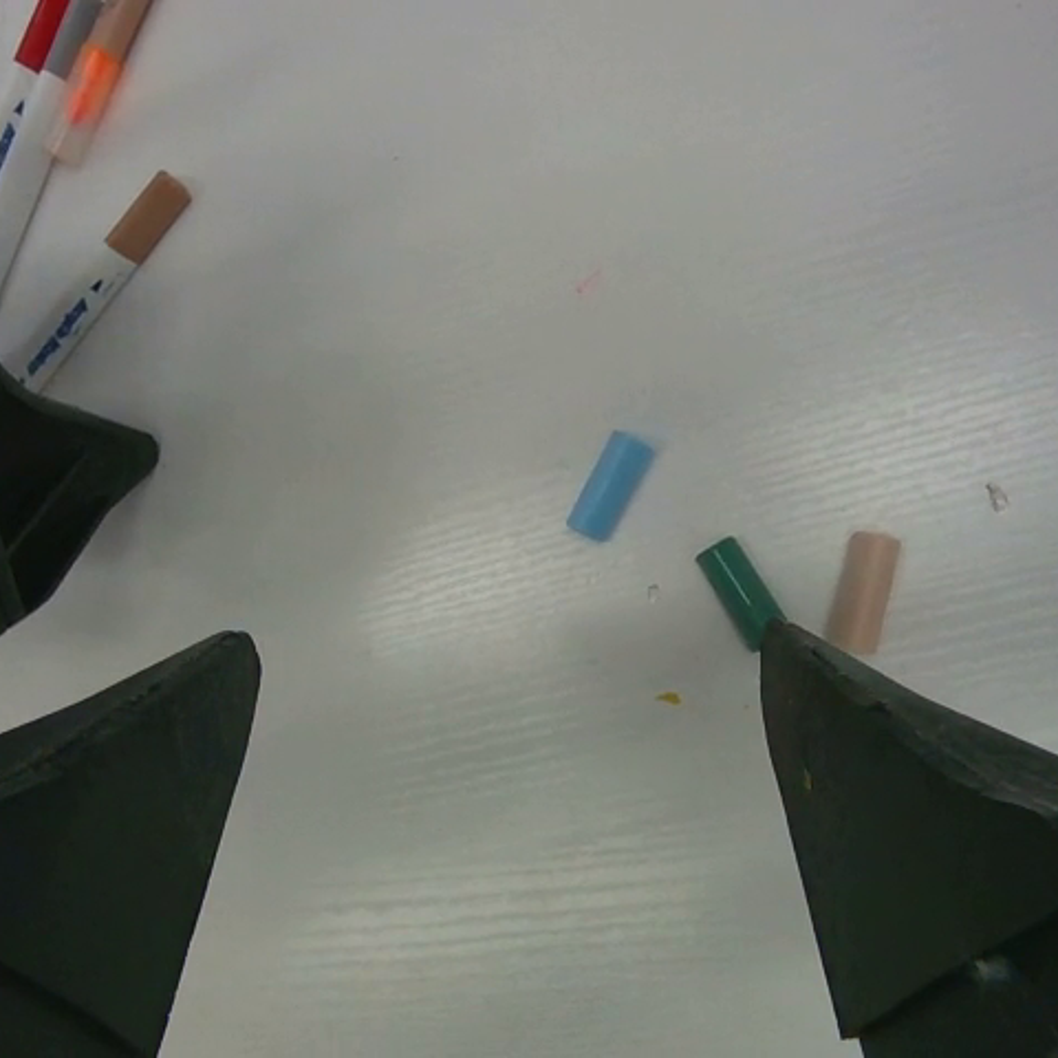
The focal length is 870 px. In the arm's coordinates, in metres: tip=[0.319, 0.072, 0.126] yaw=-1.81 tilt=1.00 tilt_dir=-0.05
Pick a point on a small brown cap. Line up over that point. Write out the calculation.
Small brown cap: pixel (162, 203)
Going straight down, the gripper lands at: (619, 636)
Gap right in the picture: about -0.146 m
Gap up in the picture: about 0.143 m
Picture right, in the arm's axes = (cos(yaw), sin(yaw)) = (cos(-1.81), sin(-1.81)) = (-0.237, -0.972)
Picture up, in the arm's axes = (-sin(yaw), cos(yaw)) = (0.972, -0.237)
Move = gap right * picture right + gap up * picture up = -0.146 * (-0.237, -0.972) + 0.143 * (0.972, -0.237) = (0.174, 0.108) m
Target = tip + move = (0.319, 0.072) + (0.174, 0.108) = (0.493, 0.180) m
Length of the move = sqrt(0.174^2 + 0.108^2) = 0.205 m
Lined up already (within 0.02 m)? 0.205 >= 0.02, so no
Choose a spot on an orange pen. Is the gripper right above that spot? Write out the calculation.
Orange pen: pixel (98, 67)
Going straight down, the gripper lands at: (619, 636)
Gap right in the picture: about -0.171 m
Gap up in the picture: about 0.194 m
Picture right, in the arm's axes = (cos(yaw), sin(yaw)) = (cos(-1.81), sin(-1.81)) = (-0.237, -0.972)
Picture up, in the arm's axes = (-sin(yaw), cos(yaw)) = (0.972, -0.237)
Move = gap right * picture right + gap up * picture up = -0.171 * (-0.237, -0.972) + 0.194 * (0.972, -0.237) = (0.229, 0.120) m
Target = tip + move = (0.319, 0.072) + (0.229, 0.120) = (0.548, 0.192) m
Length of the move = sqrt(0.229^2 + 0.120^2) = 0.259 m
Lined up (within 0.02 m)? 0.259 >= 0.02, so no
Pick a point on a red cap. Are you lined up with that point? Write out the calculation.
Red cap: pixel (34, 38)
Going straight down, the gripper lands at: (619, 636)
Gap right in the picture: about -0.195 m
Gap up in the picture: about 0.207 m
Picture right, in the arm's axes = (cos(yaw), sin(yaw)) = (cos(-1.81), sin(-1.81)) = (-0.237, -0.972)
Picture up, in the arm's axes = (-sin(yaw), cos(yaw)) = (0.972, -0.237)
Move = gap right * picture right + gap up * picture up = -0.195 * (-0.237, -0.972) + 0.207 * (0.972, -0.237) = (0.247, 0.140) m
Target = tip + move = (0.319, 0.072) + (0.247, 0.140) = (0.566, 0.212) m
Length of the move = sqrt(0.247^2 + 0.140^2) = 0.284 m
Lined up (within 0.02 m)? 0.284 >= 0.02, so no
